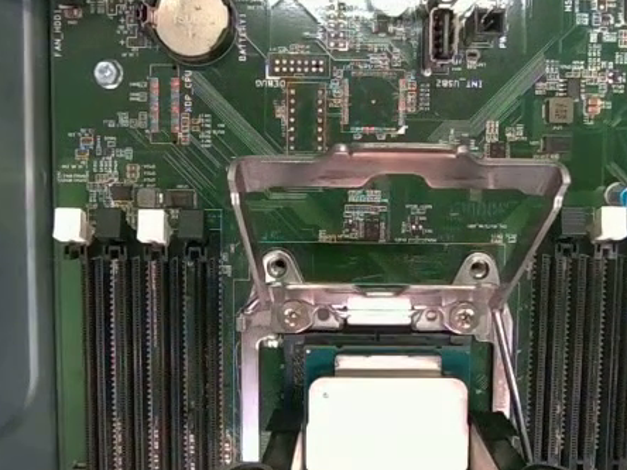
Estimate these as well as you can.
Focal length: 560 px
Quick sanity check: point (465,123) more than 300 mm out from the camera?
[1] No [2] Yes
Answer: [1] No
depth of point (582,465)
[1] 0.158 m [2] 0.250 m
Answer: [1] 0.158 m
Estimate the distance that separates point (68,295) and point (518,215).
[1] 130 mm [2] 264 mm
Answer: [1] 130 mm
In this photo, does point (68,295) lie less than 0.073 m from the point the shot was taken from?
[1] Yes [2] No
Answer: [2] No
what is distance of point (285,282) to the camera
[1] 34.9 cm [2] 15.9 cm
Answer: [2] 15.9 cm
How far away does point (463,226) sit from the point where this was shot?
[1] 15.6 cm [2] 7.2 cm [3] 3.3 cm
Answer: [1] 15.6 cm
